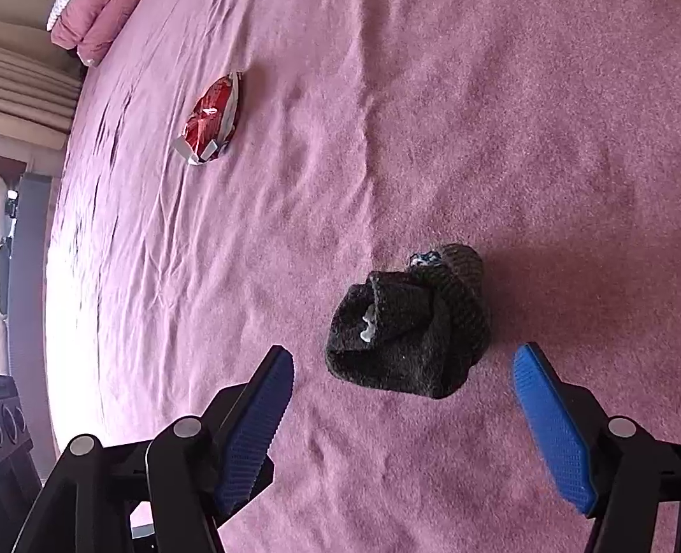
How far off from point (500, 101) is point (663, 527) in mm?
234

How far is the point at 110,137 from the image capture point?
28.69 inches

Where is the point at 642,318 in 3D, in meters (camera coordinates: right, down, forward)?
(0.126, 0.021, 0.129)

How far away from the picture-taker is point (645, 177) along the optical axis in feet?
0.428

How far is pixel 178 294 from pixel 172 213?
0.309 ft

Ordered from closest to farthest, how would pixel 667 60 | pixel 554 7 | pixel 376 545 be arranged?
1. pixel 667 60
2. pixel 554 7
3. pixel 376 545

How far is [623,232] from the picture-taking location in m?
0.137

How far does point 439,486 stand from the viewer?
0.604 ft

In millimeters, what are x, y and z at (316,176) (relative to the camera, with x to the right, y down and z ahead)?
(-17, -68, 262)

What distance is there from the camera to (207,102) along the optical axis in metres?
0.333

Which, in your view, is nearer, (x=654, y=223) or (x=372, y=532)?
(x=654, y=223)

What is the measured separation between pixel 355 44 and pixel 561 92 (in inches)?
6.17

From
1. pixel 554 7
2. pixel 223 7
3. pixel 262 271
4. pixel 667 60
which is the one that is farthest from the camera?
pixel 223 7

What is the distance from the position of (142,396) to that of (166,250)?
197mm

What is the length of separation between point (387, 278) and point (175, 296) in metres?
0.303

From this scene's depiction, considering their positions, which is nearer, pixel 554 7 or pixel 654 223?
pixel 654 223

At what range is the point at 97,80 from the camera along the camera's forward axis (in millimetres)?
1182

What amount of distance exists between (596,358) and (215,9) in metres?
0.599

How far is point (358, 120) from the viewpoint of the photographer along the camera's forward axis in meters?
0.237

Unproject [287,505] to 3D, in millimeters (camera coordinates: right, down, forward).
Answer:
(-46, 173, 260)

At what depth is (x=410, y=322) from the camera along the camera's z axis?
15.6 cm

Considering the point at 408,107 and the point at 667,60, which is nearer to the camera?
the point at 667,60

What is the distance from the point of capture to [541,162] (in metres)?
0.162
